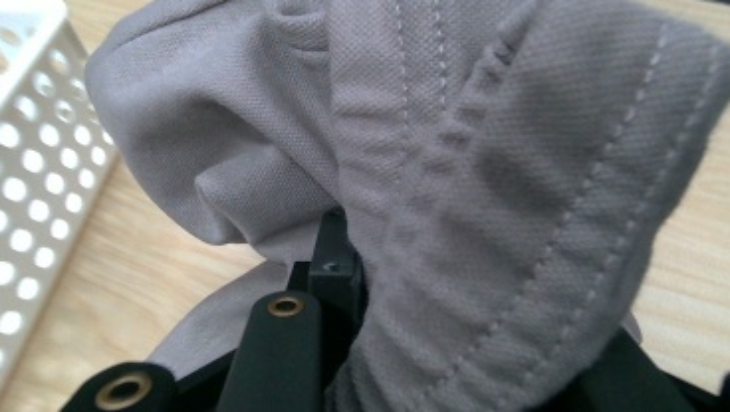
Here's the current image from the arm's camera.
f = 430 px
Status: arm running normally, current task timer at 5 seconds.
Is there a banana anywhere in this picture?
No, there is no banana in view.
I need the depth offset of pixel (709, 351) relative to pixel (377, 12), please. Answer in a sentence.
The distance from the camera to pixel (709, 351) exceeds that to pixel (377, 12) by 10.0 cm.
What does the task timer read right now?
The task timer reads 5 seconds.
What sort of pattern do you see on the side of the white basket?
Rows of round holes
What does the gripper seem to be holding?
A piece of grey fabric
